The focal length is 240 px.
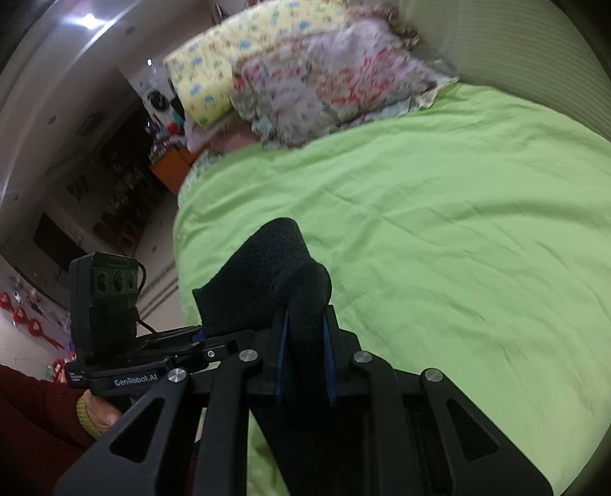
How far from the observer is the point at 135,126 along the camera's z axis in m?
2.409

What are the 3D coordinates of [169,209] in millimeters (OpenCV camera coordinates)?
(-1769, -587, 2681)

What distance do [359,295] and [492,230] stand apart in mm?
150

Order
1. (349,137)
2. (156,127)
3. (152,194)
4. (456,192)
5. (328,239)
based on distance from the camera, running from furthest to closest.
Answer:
1. (152,194)
2. (156,127)
3. (349,137)
4. (328,239)
5. (456,192)

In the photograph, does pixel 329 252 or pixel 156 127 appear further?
pixel 156 127

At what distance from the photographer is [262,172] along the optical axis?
0.426 metres

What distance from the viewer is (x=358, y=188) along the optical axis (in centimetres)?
29.8

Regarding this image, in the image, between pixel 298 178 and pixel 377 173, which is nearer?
pixel 377 173

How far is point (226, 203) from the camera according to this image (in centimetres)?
41.6

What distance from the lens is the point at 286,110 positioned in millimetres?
404

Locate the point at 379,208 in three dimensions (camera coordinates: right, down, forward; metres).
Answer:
(0.088, -0.053, 0.263)

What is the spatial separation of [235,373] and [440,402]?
0.066 metres

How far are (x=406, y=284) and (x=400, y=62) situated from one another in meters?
0.399

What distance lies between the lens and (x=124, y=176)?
9.147ft

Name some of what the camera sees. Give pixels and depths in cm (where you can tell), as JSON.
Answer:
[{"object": "yellow patterned pillow", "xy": [221, 53]}, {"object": "light green bedspread", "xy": [438, 237], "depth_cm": 20.5}, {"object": "floral pillow", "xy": [332, 76], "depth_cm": 34.6}]

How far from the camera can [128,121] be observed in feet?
7.540

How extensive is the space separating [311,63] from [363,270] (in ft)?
1.302

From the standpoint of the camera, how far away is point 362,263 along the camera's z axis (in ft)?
0.785
